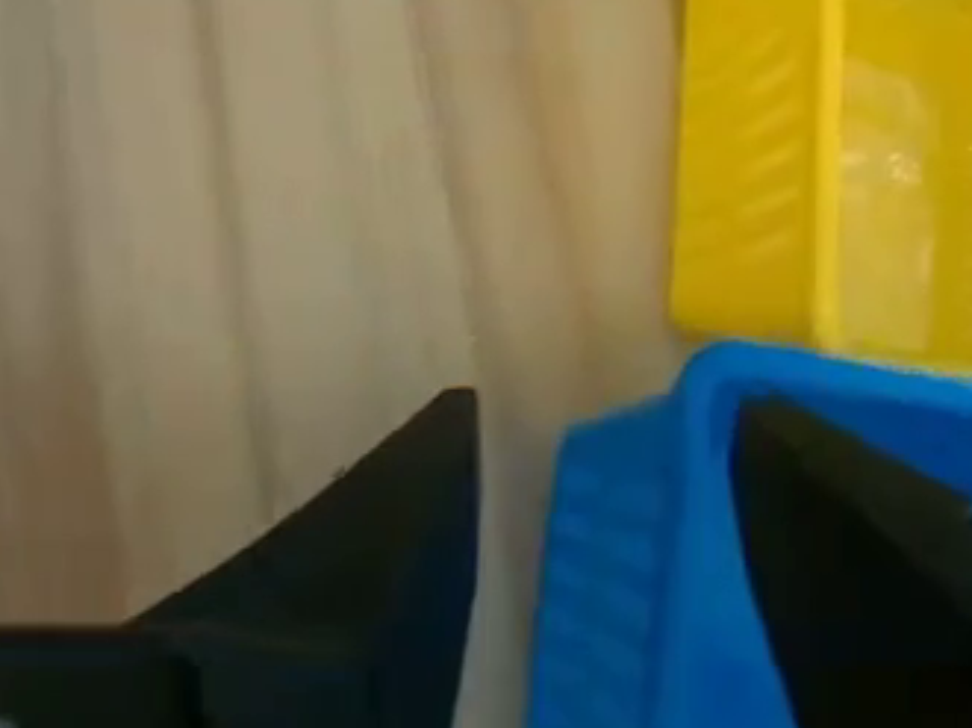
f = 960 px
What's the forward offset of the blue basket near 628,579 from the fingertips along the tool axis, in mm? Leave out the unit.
9
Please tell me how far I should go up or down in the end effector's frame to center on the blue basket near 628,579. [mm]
down 29
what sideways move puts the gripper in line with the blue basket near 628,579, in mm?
right 3
